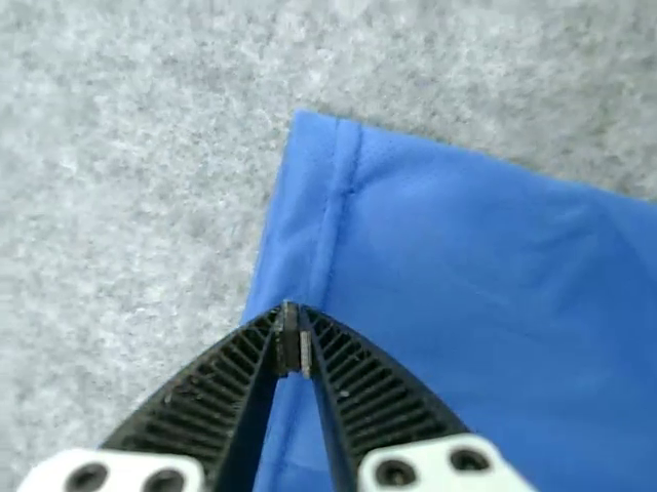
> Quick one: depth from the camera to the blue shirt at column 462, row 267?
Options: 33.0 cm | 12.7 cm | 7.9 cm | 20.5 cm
12.7 cm
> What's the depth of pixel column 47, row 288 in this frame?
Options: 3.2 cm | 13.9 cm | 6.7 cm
13.9 cm
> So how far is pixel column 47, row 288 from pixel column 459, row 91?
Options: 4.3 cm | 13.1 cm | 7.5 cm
13.1 cm
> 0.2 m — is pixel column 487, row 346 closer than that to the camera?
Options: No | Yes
Yes
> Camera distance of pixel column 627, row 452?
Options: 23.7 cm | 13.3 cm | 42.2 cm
13.3 cm
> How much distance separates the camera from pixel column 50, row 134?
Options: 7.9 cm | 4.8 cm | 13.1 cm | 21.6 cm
13.1 cm
